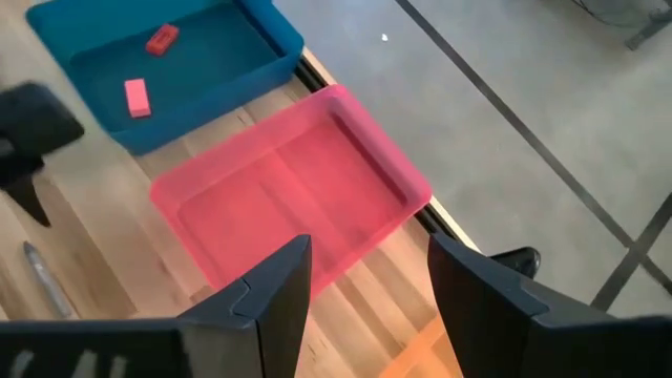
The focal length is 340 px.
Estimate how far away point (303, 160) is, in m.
0.447
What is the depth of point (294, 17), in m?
1.676
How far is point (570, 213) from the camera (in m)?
1.628
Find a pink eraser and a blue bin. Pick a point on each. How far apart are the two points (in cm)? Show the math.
Pink eraser: at (137, 90), depth ≈ 41.6 cm
Blue bin: at (229, 59), depth ≈ 47.2 cm
Offset in the image plane ≈ 11.3 cm
Depth offset = 47.2 - 41.6 = 5.6 cm
Straight-line distance = √(offset in the image plane² + depth offset²) = √(11.3² + 5.6²) = 12.6 cm
